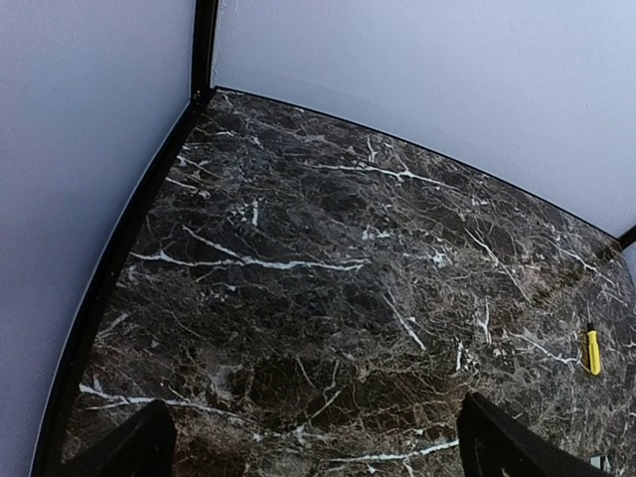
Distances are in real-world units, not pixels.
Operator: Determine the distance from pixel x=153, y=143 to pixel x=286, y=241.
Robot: roughly 241 mm
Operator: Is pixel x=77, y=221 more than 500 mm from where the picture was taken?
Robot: nope
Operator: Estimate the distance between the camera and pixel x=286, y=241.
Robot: roughly 418 mm
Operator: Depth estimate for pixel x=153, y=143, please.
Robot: roughly 440 mm
